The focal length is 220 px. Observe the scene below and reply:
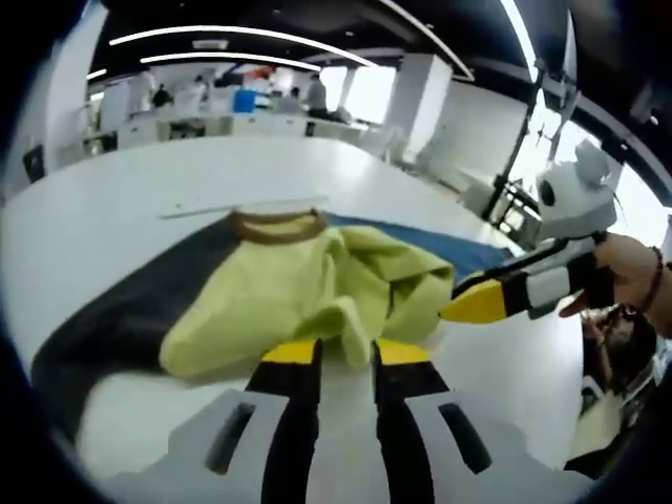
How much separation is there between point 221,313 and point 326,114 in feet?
9.143

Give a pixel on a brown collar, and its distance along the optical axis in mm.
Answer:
[278, 226], 275 mm

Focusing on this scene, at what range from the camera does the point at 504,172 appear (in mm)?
674

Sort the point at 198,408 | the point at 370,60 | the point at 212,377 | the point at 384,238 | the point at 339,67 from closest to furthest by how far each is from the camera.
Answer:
the point at 198,408, the point at 212,377, the point at 384,238, the point at 370,60, the point at 339,67

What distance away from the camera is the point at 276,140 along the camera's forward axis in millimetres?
752

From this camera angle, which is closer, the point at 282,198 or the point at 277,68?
the point at 282,198

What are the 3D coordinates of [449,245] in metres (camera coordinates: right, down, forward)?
(0.188, -0.003, 0.367)

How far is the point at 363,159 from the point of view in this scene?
0.775 m

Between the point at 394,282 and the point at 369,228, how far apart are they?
5.6 centimetres

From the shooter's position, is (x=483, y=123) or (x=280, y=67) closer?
(x=483, y=123)

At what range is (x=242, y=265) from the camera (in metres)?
0.209

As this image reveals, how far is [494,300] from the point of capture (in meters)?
0.124

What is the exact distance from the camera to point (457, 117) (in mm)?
3757

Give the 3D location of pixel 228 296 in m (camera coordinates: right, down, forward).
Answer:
(-0.100, 0.043, 0.172)

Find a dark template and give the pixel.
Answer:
(114, 315)

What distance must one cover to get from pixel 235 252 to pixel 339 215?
17.9 centimetres

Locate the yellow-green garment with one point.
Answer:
(305,299)

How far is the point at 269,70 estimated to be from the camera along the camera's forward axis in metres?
4.408

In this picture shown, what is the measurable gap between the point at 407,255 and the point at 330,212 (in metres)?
0.194

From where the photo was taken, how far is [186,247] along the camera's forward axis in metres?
0.200
